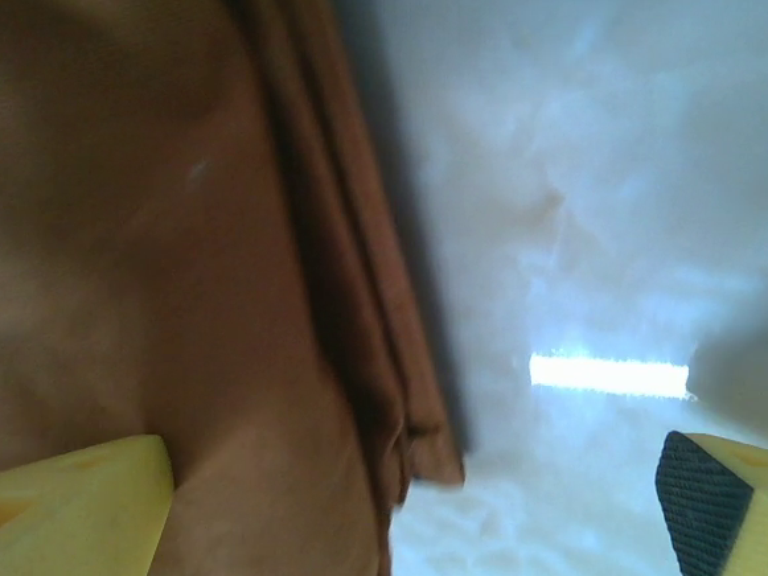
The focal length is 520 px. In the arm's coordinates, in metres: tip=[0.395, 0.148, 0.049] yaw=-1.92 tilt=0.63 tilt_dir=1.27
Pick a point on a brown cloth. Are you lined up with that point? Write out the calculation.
Brown cloth: at (201, 291)
Spot straight below the gripper: (513, 356)
Error right in the image ≈ -0.039 m
Error up in the image ≈ 0.027 m
Image right, in the arm's axes = (cos(yaw), sin(yaw)) = (cos(-1.92), sin(-1.92)) = (-0.342, -0.940)
Image up, in the arm's axes = (-sin(yaw), cos(yaw)) = (0.940, -0.342)
Move = error right · image right + error up · image up = -0.039 · (-0.342, -0.940) + 0.027 · (0.940, -0.342) = (0.039, 0.027) m
Target = tip + move = (0.395, 0.148) + (0.039, 0.027) = (0.434, 0.175) m
Length of the move = √(0.039² + 0.027²) = 0.047 m
Lined up (within 0.02 m)? 0.047 ≥ 0.02, so no
